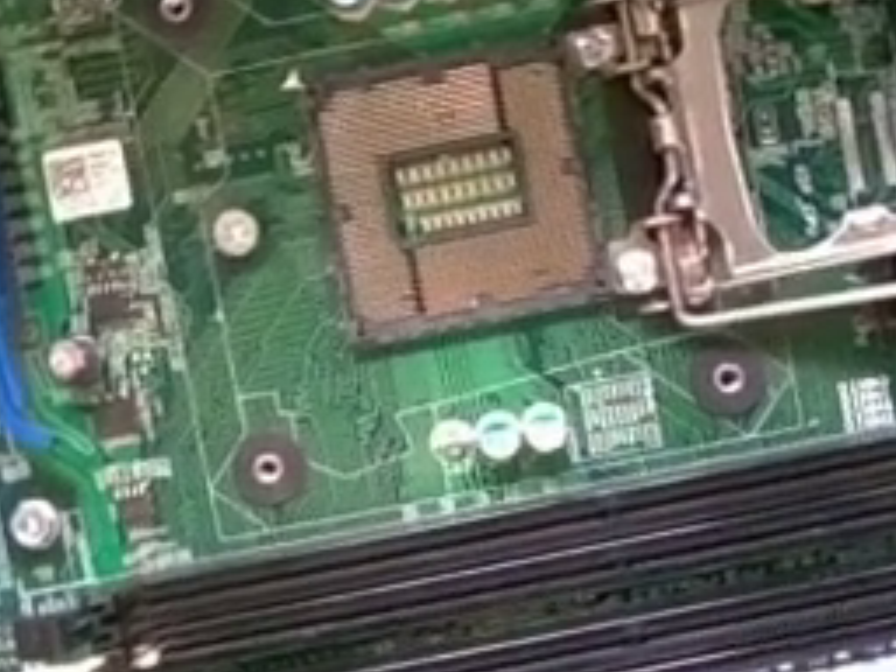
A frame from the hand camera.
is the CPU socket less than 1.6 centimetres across Nope.
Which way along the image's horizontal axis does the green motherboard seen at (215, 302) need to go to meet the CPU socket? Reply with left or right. Right.
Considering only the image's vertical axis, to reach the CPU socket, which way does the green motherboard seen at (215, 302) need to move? Up.
